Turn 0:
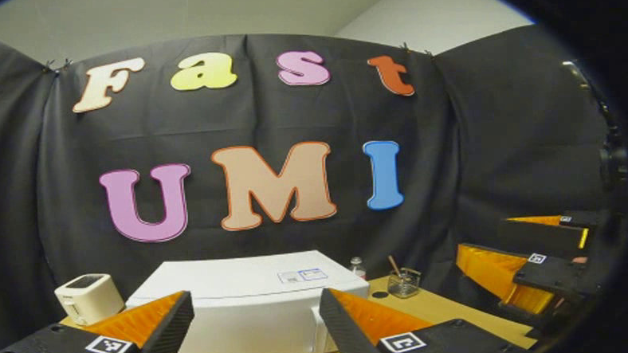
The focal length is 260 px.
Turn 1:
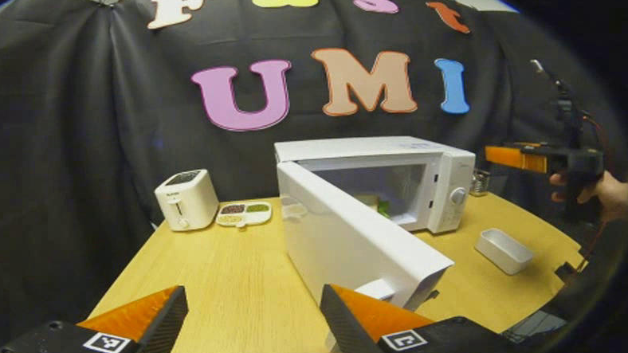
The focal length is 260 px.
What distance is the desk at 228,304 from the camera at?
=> 34.8 cm.
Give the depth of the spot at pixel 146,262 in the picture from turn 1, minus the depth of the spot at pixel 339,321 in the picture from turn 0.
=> 35.2 cm.
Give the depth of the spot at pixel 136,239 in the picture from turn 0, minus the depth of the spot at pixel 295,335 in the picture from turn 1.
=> 28.0 cm.
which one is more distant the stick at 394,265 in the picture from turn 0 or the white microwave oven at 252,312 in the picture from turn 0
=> The stick.
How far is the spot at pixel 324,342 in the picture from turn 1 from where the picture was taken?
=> 27.3 cm.
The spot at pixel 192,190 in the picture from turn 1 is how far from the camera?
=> 57.8 cm.
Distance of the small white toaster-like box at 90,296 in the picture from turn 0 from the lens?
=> 36.9 cm.
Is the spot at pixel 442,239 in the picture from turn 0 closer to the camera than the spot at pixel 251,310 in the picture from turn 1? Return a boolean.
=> False
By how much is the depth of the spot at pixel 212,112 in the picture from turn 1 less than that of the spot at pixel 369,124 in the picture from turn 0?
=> 12.3 cm.
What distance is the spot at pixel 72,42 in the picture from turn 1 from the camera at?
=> 39.7 cm.
